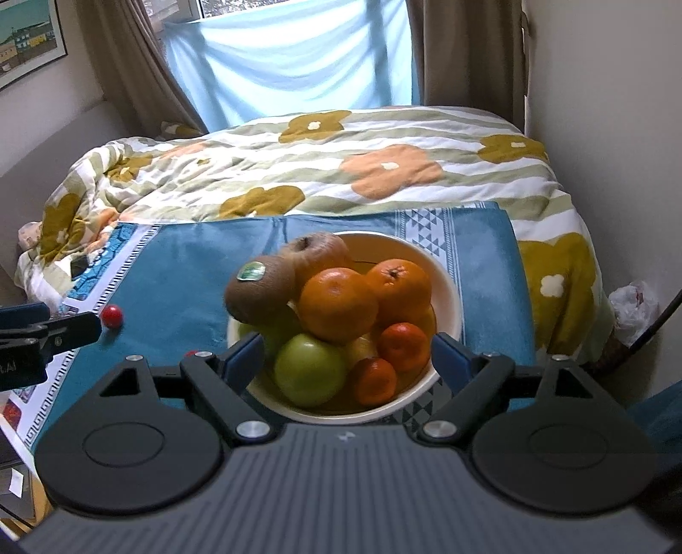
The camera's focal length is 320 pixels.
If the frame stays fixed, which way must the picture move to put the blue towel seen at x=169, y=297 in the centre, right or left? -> right
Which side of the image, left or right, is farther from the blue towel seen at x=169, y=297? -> right
